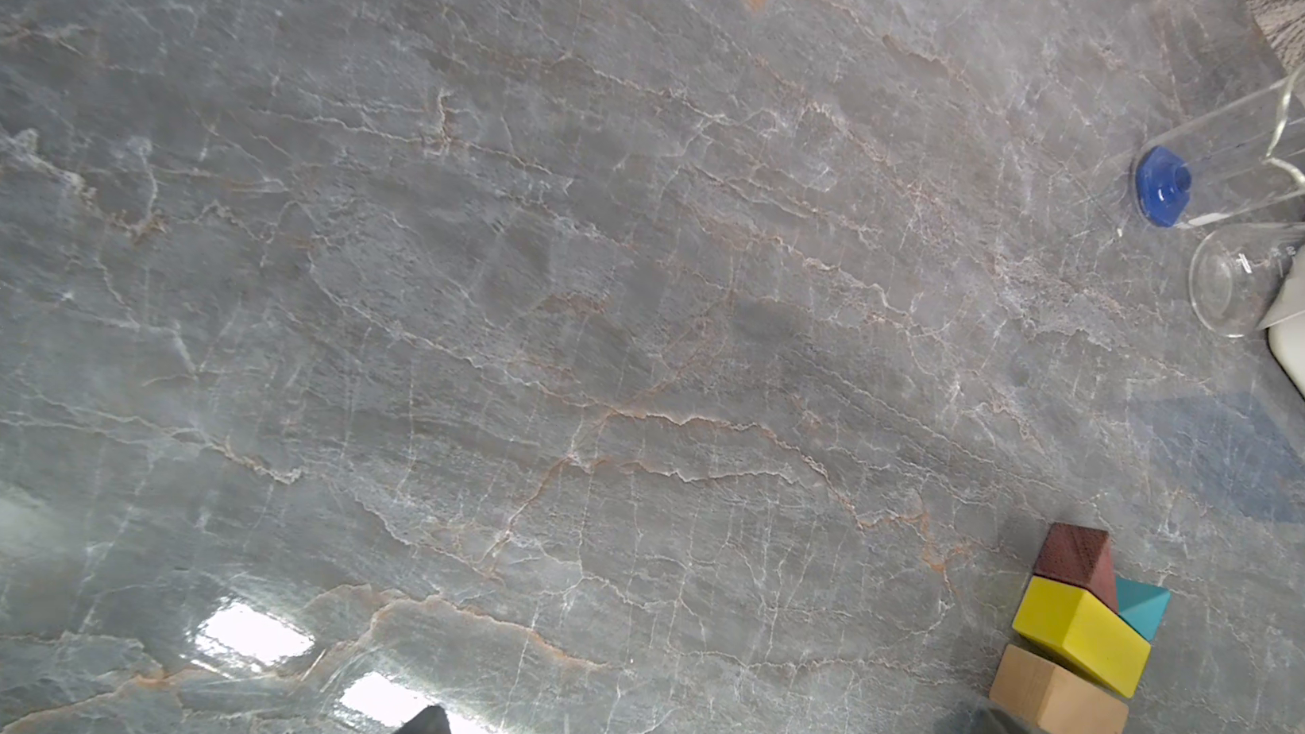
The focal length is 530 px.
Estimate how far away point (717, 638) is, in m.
0.223
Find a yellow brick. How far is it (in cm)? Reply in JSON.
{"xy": [1063, 617], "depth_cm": 26.1}
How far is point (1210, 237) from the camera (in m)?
0.332
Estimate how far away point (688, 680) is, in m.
0.219
